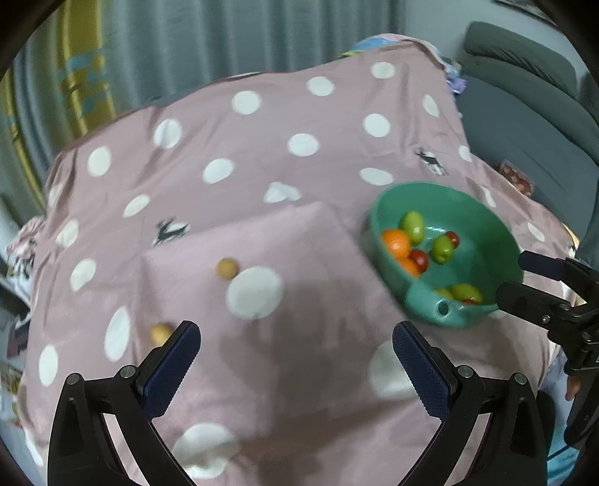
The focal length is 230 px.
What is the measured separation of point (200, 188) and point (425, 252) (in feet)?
1.379

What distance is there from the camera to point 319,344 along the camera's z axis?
8.58 inches

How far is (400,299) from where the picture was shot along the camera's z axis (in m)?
0.208

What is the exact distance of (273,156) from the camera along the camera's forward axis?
1.546 ft

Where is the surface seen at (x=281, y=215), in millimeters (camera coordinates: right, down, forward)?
(-22, -55, 315)

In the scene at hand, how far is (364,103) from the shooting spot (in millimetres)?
488

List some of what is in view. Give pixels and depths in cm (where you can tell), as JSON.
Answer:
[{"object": "yellow patterned strip", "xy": [74, 56]}, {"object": "grey sofa", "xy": [524, 93]}, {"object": "pink tablecloth", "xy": [261, 149], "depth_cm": 47.4}, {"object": "stubby handle", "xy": [436, 304], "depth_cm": 16.2}]

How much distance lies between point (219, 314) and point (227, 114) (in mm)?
451

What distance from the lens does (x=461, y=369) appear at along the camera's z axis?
6.1 cm

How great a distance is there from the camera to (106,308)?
236mm

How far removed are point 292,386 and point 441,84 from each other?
2.591ft

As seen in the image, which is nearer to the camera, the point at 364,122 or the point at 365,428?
the point at 365,428

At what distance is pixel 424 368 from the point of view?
0.235ft

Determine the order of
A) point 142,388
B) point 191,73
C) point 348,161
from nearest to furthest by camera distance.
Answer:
point 142,388 → point 348,161 → point 191,73

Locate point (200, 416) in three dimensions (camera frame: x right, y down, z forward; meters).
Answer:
(-0.095, 0.158, 0.170)

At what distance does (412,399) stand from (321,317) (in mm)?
125

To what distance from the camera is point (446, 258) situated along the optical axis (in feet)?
0.860

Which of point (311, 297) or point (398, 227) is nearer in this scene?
point (311, 297)
